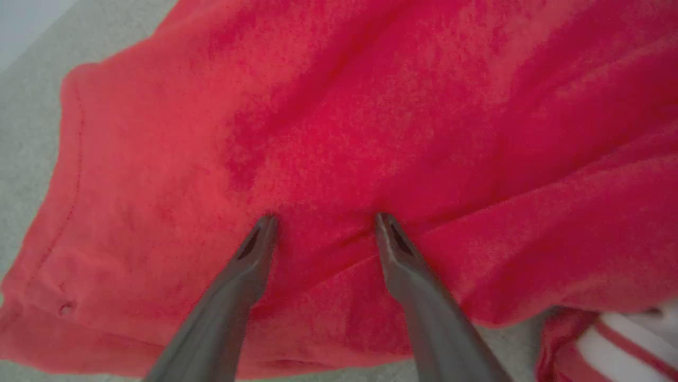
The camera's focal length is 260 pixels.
**Question:** I'd like to know how much farther the spot at pixel (x=85, y=51) is than the spot at pixel (x=479, y=352) from where the camera is. (Unit: inches)
**Answer:** 3.2

**Question:** I want to know how far the spot at pixel (x=70, y=48) is from the camera. (Unit: inches)
**Answer:** 5.4

**Question:** How far is the spot at pixel (x=47, y=70) from where the picture was taken in inches?
**Answer:** 5.4

**Question:** How distant is the spot at pixel (x=479, y=352) from the spot at pixel (x=47, y=70) in inches?
**Answer:** 9.1

**Question:** The spot at pixel (x=85, y=51) to the spot at pixel (x=70, y=48), how far in inches?
**Answer:** 0.6

